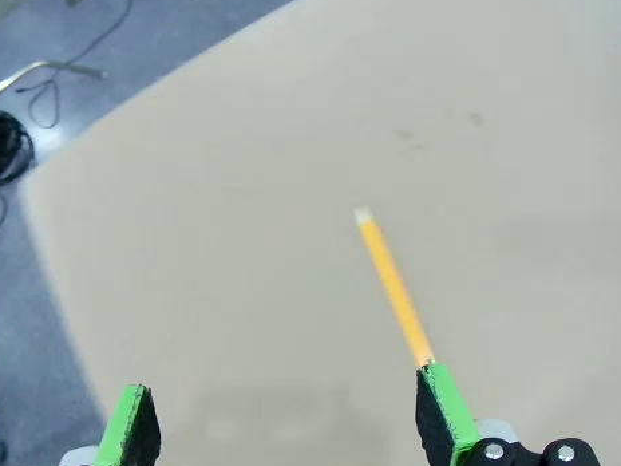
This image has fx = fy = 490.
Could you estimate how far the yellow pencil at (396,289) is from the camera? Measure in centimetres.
33.0 cm
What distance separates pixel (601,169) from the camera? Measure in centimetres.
33.2 cm
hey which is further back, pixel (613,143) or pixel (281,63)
Pixel (281,63)
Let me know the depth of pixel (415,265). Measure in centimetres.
33.7 cm
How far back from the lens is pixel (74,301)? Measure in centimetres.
37.2 cm
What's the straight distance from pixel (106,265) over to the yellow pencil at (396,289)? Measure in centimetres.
23.2 cm
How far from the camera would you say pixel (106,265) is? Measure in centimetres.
37.5 cm
